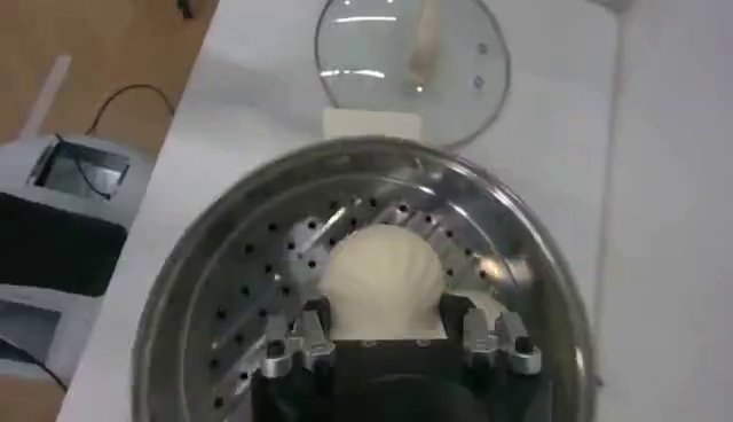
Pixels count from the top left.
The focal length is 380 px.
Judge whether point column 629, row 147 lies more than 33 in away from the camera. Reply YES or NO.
NO.
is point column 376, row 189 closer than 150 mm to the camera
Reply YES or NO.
NO.
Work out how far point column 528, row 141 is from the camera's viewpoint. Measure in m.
0.535 m.
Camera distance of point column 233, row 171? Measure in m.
0.466 m.
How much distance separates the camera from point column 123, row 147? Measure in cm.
94.8 cm.
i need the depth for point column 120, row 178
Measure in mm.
960 mm.
